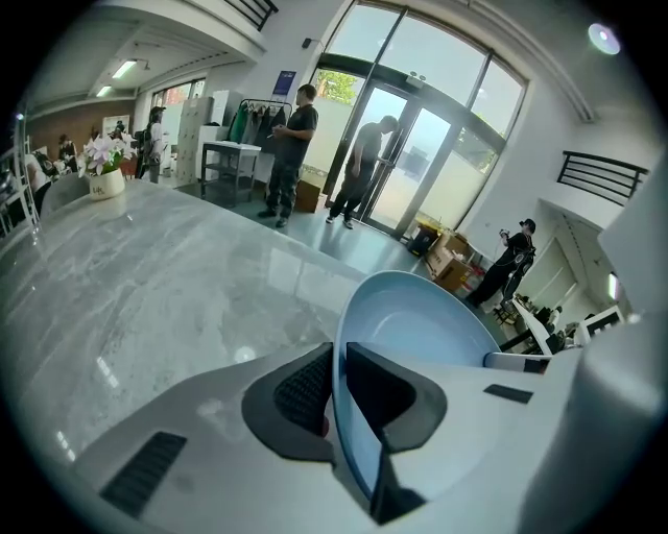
Input: Where along the depth axis is point (387, 160), counting from the camera? Tell me briefly.
Output: Point (387, 160) sits about 7.3 feet away.
Input: what depth is point (307, 156) at
Tell me briefly.
Output: 7.9 feet.
Input: What's the distance from my viewpoint to point (309, 251)? Tell me briefly.
Output: 1.0 feet.
Input: Estimate how far from the lens point (307, 155) is. Tell me briefly.
Output: Maybe 7.9 feet.
Input: Along the viewing direction, how far away is point (358, 221)? Tell me briefly.
Output: 9.3 feet, roughly.
Input: In terms of distance from the camera, by what margin does point (388, 233) exceed point (240, 283)? Tell me briefly.
Output: Point (388, 233) is farther by 8.9 feet.
